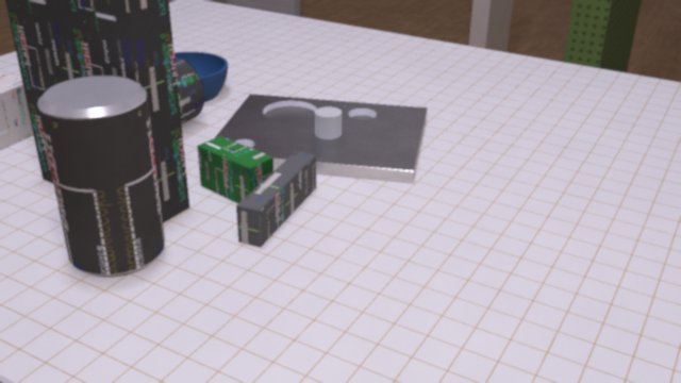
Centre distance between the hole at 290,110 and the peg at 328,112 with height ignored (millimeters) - 67 mm
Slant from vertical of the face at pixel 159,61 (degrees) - 0 deg
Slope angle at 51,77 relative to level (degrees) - 90 deg
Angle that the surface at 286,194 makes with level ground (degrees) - 90 deg
